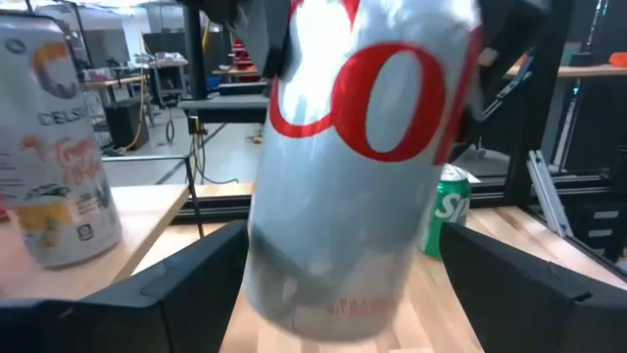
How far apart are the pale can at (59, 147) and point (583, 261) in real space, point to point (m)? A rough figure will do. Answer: ~0.59 metres
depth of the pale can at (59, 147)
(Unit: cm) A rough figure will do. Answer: ~19 centimetres
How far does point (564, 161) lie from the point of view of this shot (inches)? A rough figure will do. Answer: ~87 inches
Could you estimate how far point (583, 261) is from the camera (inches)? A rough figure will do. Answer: ~17 inches
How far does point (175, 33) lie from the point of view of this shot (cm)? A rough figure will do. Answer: ~441 centimetres
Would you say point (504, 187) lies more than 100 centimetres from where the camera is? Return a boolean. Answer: false
